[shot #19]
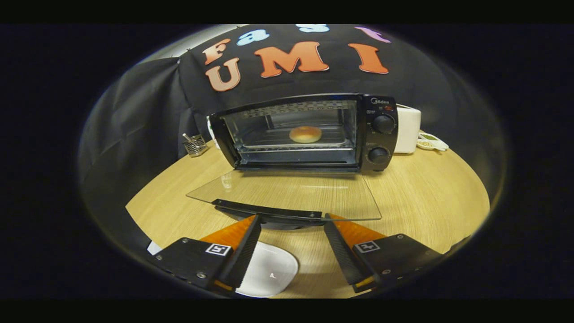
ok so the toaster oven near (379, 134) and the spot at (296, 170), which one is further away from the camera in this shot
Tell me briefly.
I'd go with the spot at (296, 170).
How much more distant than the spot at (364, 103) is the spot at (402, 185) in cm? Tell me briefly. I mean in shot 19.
Looks like 4.1 cm.
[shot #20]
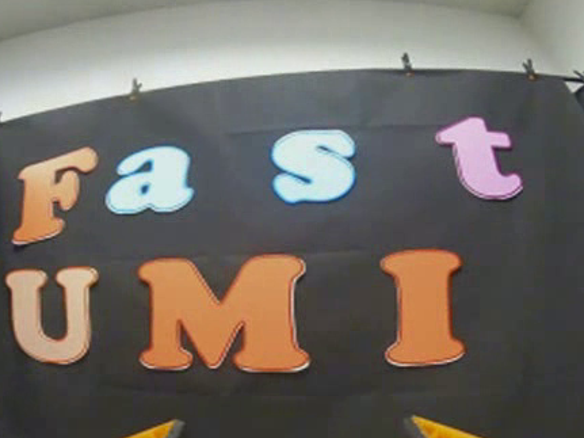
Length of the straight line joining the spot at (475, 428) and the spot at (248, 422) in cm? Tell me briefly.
Best guess: 49.8 cm.
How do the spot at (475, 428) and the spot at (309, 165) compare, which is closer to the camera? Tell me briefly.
The spot at (475, 428) is nearer.
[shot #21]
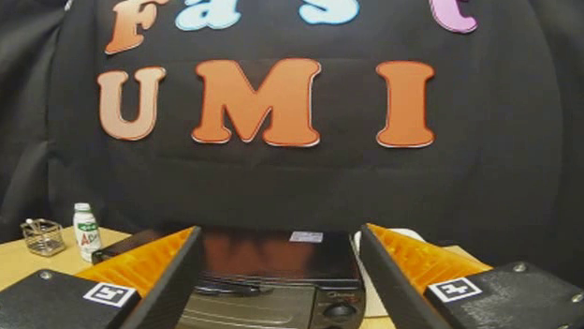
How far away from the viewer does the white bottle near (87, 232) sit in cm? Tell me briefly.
Close to 62.1 cm.
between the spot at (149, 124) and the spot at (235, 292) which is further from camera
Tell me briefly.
It's the spot at (149, 124).
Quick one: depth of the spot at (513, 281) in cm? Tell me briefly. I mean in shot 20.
Maybe 88.9 cm.
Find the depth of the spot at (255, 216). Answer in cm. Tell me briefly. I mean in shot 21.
95.3 cm or so.
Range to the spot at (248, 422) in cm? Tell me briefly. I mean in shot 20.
Maybe 85.7 cm.
